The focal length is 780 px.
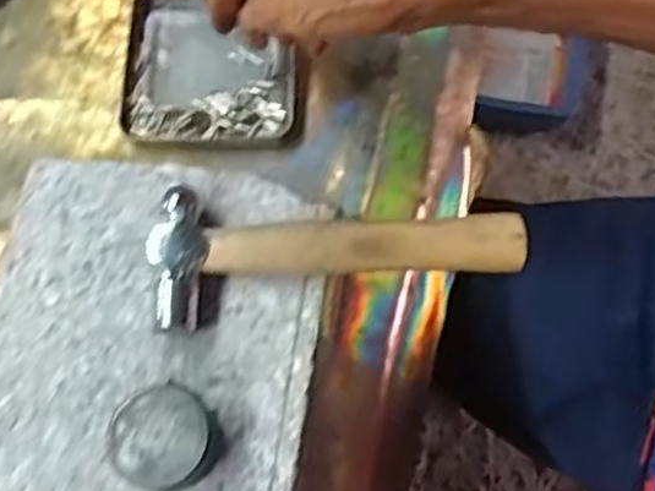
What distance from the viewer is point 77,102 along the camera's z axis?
45.5 centimetres

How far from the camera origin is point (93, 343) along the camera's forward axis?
32.5cm

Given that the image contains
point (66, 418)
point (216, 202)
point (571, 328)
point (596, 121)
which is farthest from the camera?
point (596, 121)

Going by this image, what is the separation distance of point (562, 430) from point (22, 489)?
299 mm

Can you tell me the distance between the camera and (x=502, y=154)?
1.015m

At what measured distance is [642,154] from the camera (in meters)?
1.007

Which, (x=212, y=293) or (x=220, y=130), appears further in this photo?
(x=220, y=130)

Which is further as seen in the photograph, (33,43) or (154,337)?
(33,43)

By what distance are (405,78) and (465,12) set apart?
100 mm

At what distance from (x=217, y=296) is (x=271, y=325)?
0.084 feet

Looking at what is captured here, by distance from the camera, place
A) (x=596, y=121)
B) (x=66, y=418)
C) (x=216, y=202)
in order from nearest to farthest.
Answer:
1. (x=66, y=418)
2. (x=216, y=202)
3. (x=596, y=121)

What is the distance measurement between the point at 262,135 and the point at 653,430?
260 millimetres

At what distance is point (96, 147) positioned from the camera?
442mm

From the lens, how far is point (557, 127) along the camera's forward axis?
102.2cm

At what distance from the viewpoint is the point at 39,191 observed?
355 mm

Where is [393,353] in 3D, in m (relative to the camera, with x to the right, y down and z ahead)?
(0.036, 0.058, 0.419)

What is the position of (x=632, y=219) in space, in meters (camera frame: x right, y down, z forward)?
(0.189, -0.016, 0.478)

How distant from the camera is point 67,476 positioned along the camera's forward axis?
30.6cm

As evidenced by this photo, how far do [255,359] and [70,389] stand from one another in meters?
0.075

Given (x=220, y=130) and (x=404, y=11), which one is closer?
(x=404, y=11)

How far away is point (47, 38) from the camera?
47.4 centimetres

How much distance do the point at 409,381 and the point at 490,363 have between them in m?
0.066

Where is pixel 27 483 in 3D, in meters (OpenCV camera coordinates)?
(-0.115, 0.092, 0.307)
